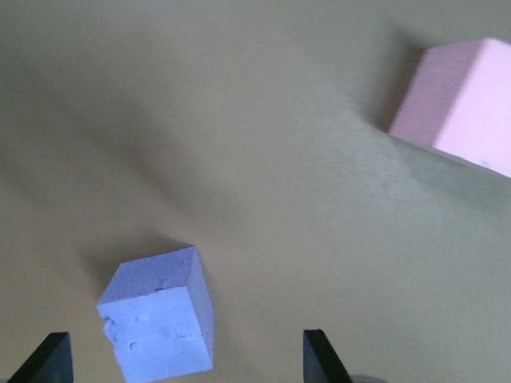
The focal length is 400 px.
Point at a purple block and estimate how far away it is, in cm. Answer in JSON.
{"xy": [154, 307], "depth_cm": 23.9}
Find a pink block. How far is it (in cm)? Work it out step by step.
Position in the image: (468, 108)
Edge pixels: (463, 159), (504, 43)
Size in pixels = sqrt((504 - 463)^2 + (159 - 43)^2) = 123 px
Real size ≈ 6.0 cm
Depth = focal length * real size / size in pixels = 400 * 6.0 / 123 = 19.5 cm
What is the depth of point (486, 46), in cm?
19.7
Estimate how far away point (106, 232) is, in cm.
28.9
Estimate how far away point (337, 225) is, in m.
0.282
